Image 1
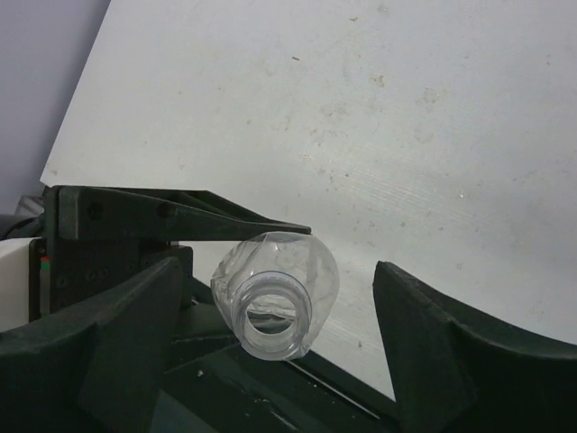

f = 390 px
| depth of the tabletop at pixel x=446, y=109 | 0.471 m |
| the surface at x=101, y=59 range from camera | 0.681 m |
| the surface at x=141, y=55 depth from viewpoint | 0.648 m |
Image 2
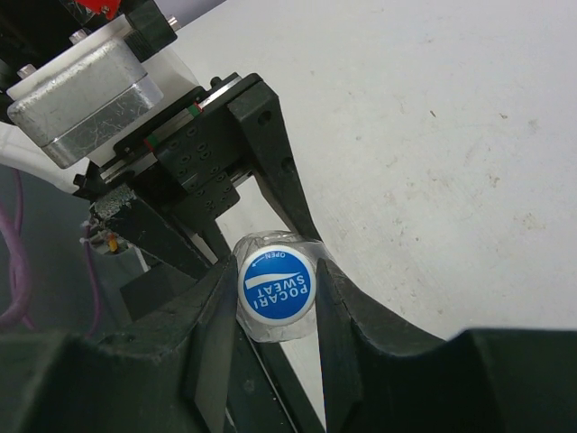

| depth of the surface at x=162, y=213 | 0.191 m |
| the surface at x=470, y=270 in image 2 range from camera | 0.488 m |
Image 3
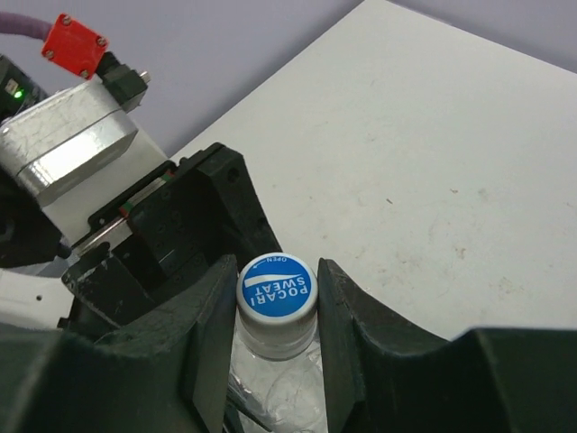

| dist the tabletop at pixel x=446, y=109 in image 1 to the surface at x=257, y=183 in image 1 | 0.259 m |
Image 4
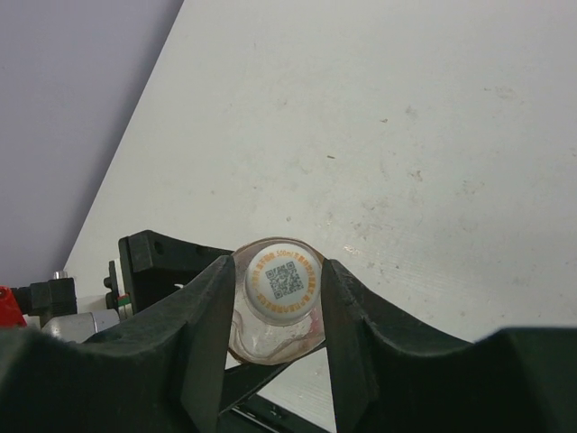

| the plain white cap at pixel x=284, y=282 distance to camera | 0.159 m |
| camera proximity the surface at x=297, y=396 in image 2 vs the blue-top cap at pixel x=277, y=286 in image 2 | the blue-top cap at pixel x=277, y=286 in image 2 |
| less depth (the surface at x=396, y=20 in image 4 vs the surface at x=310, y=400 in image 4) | the surface at x=310, y=400 in image 4 |
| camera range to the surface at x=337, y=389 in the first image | 0.488 m |
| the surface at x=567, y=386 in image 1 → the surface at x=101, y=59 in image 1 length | 0.788 m |
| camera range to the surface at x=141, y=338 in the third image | 0.072 m |
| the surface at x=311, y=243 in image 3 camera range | 0.594 m |
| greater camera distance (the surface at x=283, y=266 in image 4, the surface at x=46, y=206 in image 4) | the surface at x=46, y=206 in image 4 |
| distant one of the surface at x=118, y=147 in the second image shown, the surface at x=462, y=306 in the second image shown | the surface at x=462, y=306 in the second image shown |
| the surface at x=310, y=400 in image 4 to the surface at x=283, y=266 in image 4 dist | 0.410 m |
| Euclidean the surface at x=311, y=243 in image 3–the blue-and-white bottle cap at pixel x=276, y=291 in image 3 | 0.463 m |
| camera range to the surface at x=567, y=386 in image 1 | 0.049 m |
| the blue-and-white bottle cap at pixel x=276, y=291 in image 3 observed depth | 0.134 m |
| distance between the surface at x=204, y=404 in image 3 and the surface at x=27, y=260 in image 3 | 0.242 m |
